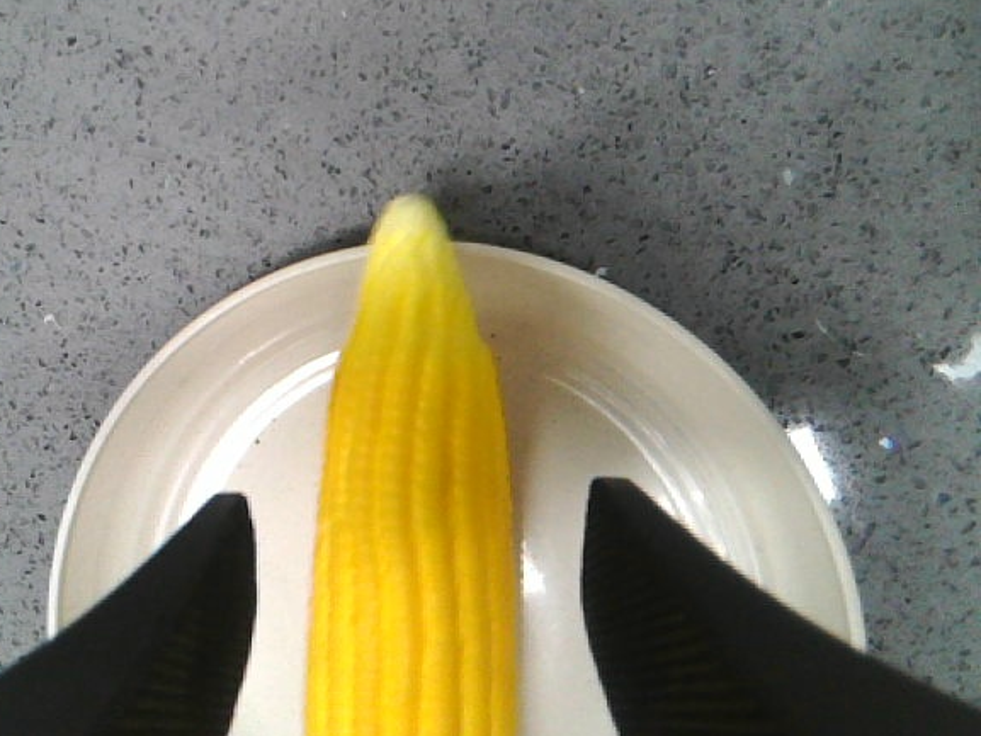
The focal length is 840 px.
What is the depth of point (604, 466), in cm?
21.1
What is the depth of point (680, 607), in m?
0.086
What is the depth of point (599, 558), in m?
0.112
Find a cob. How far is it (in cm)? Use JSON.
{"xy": [412, 633], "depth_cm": 16.8}
